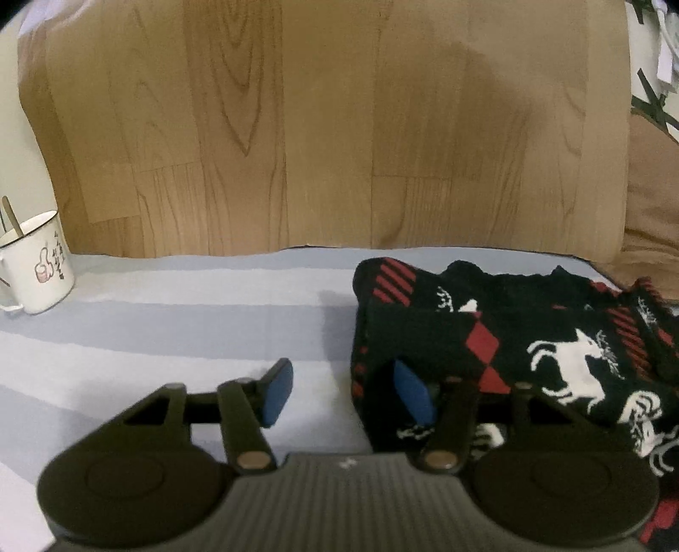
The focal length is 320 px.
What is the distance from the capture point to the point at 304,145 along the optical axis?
27.5 centimetres

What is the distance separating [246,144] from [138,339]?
198 mm

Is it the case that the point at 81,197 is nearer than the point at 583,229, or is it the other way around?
the point at 81,197

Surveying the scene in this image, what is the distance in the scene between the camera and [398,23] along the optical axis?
0.205 meters

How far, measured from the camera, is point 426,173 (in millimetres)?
296

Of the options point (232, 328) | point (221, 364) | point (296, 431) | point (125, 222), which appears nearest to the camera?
point (296, 431)

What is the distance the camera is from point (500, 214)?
320mm

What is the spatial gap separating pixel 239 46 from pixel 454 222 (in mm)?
281

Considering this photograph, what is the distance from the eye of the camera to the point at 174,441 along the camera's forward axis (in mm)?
60

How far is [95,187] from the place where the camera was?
0.265 m

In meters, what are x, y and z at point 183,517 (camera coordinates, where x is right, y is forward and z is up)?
(-0.028, 0.040, -0.039)

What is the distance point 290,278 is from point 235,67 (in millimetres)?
203

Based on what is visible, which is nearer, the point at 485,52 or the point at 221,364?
the point at 221,364

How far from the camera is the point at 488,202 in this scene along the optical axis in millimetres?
313

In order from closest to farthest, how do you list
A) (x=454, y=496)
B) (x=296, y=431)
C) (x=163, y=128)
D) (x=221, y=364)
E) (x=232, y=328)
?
1. (x=454, y=496)
2. (x=296, y=431)
3. (x=221, y=364)
4. (x=232, y=328)
5. (x=163, y=128)

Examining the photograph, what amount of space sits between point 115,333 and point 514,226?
40.9 cm

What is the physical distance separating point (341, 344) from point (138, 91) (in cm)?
29.9

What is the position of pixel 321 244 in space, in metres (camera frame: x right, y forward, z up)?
(-0.026, 0.330, 0.051)

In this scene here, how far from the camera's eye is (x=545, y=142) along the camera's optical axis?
0.890 ft

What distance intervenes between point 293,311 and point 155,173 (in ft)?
0.708

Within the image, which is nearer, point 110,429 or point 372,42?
point 110,429

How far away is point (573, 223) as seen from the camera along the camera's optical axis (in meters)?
0.318

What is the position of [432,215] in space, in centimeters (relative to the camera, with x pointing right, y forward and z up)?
(9.0, 32.2, 8.2)
